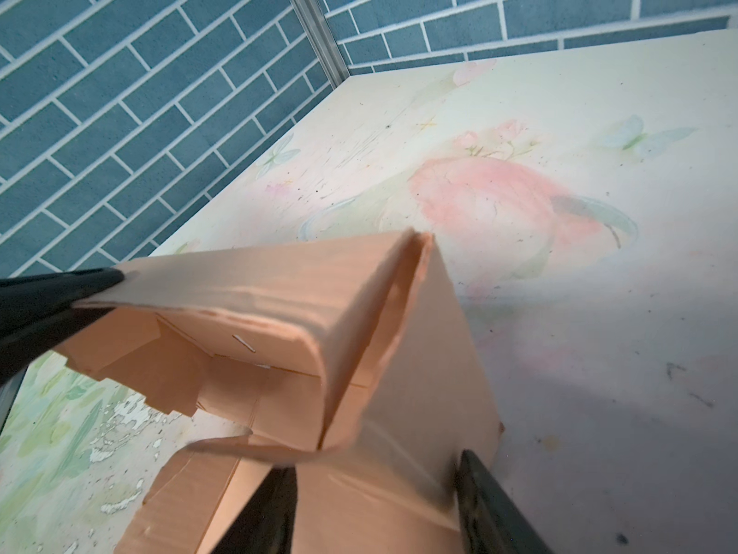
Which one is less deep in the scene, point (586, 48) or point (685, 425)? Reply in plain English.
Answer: That's point (685, 425).
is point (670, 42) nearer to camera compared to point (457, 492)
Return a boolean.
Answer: False
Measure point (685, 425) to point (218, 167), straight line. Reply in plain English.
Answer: Close to 67.1 cm.
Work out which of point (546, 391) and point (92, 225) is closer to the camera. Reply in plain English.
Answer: The closer one is point (546, 391).
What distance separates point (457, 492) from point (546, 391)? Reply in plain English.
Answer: Somewhere around 7.4 cm.
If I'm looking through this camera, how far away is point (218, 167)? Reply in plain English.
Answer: 59.5 cm from the camera.
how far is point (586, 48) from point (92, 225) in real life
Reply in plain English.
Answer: ~70.3 cm
